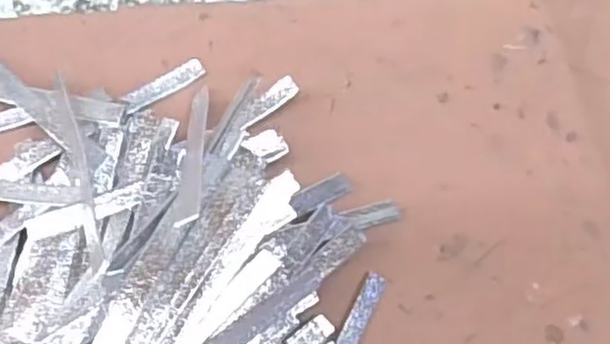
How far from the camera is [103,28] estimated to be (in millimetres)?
313

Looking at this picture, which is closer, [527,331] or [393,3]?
[527,331]

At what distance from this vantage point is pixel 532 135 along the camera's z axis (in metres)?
0.32

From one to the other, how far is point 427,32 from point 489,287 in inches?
4.62

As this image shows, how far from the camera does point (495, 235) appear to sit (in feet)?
1.00

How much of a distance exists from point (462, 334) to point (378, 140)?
0.09m

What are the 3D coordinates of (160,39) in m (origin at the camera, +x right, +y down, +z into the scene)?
(-0.066, -0.059, 0.315)

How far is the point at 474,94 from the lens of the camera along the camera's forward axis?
32.7 cm

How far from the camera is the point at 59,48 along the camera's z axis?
30.4 cm

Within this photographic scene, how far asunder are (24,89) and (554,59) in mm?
233

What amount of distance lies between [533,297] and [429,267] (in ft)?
0.14

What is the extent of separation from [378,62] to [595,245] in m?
0.12

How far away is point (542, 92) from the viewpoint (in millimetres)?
332

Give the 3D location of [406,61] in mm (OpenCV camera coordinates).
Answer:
(43, -48, 328)

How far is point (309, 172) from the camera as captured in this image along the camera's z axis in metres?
0.30

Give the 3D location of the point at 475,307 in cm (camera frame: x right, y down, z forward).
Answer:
(6.7, 5.5, 29.3)

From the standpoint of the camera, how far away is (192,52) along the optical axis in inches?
12.42

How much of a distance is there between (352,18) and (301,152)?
0.229ft

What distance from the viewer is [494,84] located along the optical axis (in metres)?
0.33
